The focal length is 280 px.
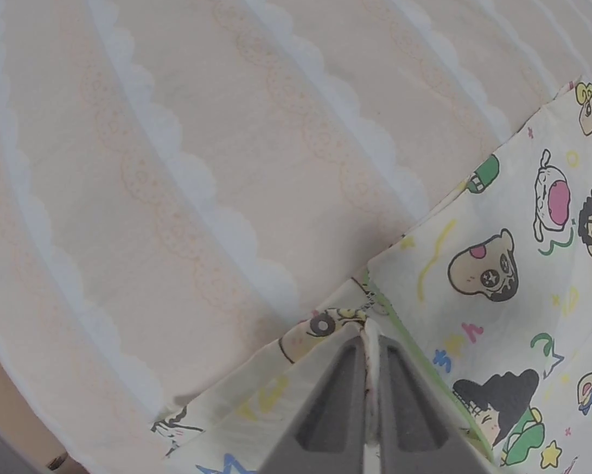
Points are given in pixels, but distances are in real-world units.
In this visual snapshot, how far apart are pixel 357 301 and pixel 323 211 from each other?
4.3 cm

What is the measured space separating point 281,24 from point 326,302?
0.140 m

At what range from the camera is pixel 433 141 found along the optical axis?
0.126 meters

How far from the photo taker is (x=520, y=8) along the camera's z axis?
13.0 centimetres

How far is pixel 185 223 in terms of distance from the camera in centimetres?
12.3

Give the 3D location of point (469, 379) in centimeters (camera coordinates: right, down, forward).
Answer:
(8.0, 7.4, 11.4)

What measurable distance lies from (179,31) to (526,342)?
249mm

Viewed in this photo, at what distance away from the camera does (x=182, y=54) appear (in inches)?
4.79

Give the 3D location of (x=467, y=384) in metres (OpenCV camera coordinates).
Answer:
(0.079, 0.076, 0.114)

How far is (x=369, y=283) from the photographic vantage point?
0.402 ft

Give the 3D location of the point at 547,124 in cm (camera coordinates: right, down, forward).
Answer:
(15.8, -7.0, 12.2)

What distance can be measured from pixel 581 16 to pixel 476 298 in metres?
0.327

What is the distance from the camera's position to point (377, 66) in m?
0.125

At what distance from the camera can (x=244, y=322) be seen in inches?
4.89

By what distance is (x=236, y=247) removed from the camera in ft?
0.408

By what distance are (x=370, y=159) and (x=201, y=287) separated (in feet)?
0.312

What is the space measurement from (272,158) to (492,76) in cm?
14.5

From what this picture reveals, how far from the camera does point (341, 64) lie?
4.89 inches
